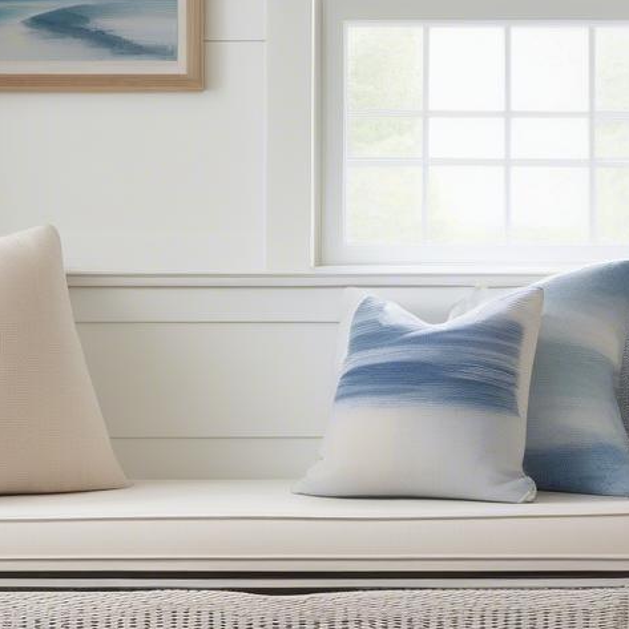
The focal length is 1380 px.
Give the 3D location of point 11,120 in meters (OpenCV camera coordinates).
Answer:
(-0.66, -0.42, 2.99)

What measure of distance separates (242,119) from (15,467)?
3.58ft

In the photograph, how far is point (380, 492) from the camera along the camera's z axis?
2291 mm

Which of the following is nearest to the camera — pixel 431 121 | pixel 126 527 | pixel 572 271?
pixel 126 527

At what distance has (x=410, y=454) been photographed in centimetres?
227

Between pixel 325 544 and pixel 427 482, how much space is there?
0.22 meters

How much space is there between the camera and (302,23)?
9.82 feet

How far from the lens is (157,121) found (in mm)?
3010

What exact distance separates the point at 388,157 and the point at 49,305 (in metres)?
1.02

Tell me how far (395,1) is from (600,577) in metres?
1.43

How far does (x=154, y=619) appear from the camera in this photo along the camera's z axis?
209 cm

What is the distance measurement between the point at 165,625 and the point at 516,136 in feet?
4.99

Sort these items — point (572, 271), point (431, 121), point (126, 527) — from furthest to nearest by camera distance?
point (431, 121) > point (572, 271) > point (126, 527)

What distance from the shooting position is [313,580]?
2160 millimetres

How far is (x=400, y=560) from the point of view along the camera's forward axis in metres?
2.15

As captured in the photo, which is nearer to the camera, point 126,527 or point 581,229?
point 126,527

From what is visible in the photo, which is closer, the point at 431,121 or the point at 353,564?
the point at 353,564

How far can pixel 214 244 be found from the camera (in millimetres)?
3006

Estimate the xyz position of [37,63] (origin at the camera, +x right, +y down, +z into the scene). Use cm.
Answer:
(-60, -54, 296)

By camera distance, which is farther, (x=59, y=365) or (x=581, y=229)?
(x=581, y=229)

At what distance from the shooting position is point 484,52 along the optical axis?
3.13 meters

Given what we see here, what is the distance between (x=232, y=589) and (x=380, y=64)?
140cm

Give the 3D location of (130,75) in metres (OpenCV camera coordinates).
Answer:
(-0.40, -0.52, 2.99)
